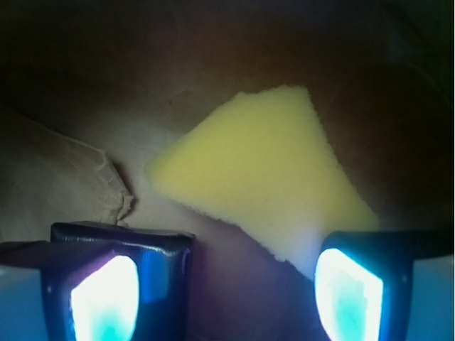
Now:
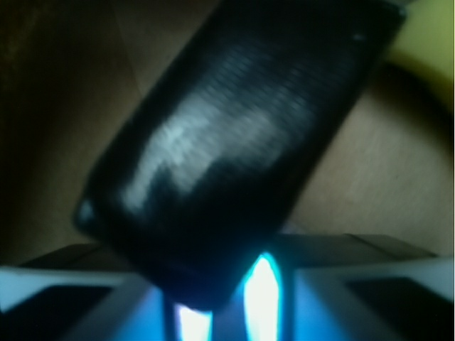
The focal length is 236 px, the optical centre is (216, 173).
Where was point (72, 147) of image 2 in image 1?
out of view
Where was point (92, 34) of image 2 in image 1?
out of view
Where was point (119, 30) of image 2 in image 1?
out of view
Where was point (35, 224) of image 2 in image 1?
out of view
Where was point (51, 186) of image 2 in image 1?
out of view
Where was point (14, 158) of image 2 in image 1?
out of view
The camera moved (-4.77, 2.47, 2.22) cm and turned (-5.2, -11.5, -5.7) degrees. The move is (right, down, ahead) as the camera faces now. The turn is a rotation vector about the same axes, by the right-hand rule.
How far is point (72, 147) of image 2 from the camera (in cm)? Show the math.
Match in image 1: out of view, so can't triangulate
Depth by eye ≈ 7.8 cm
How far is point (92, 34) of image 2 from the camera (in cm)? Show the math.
Match in image 1: out of view, so can't triangulate
Depth by eye ≈ 7.8 cm
